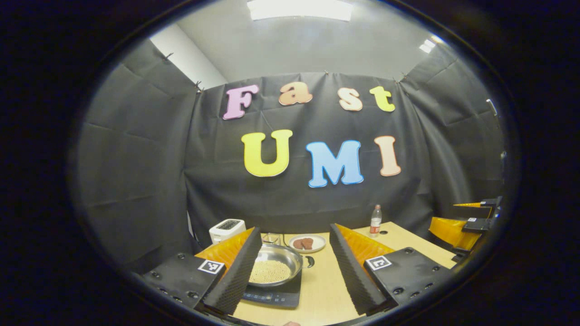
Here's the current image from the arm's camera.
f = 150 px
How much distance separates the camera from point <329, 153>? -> The camera is 92.4 cm from point <329, 153>.
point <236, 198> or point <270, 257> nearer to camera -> Point <270, 257> is nearer the lens.
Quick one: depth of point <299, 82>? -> The camera is 99.7 cm from point <299, 82>.
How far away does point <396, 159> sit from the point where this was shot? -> Its depth is about 85.8 cm.
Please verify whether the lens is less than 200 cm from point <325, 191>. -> Yes.
